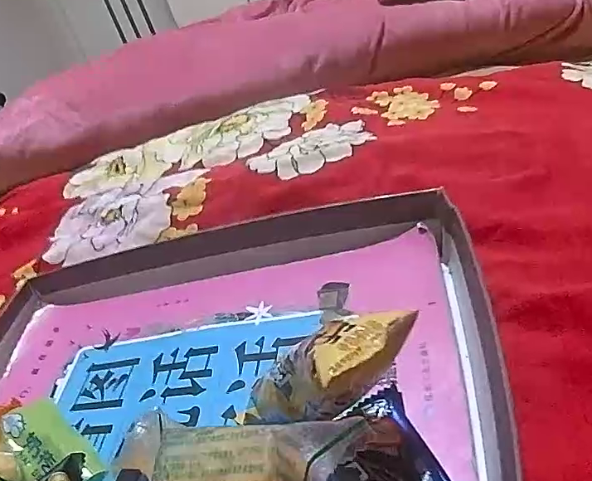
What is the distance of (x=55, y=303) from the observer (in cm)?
34.7

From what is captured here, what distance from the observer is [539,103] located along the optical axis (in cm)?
39.8

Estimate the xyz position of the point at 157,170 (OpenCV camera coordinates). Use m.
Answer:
(-0.146, -0.078, 0.530)

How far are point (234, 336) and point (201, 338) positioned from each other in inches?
0.78

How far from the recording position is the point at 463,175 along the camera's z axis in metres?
0.329

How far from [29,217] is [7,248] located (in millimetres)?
49

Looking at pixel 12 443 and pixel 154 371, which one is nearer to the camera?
pixel 12 443

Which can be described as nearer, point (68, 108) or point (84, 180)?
point (84, 180)

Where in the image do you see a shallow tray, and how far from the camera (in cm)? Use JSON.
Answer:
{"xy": [496, 368], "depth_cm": 17.4}

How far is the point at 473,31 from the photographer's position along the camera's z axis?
601 millimetres

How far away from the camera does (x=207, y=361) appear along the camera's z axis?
25.6 cm

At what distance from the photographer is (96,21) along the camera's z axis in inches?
119.29

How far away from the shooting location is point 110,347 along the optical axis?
29.3 cm

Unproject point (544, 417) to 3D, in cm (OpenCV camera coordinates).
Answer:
(10.0, 6.4, 17.5)

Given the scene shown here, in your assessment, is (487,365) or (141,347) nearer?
(487,365)

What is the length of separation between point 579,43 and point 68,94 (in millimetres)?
750

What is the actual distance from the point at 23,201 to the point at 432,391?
58.7cm

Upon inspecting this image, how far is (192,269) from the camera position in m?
0.327
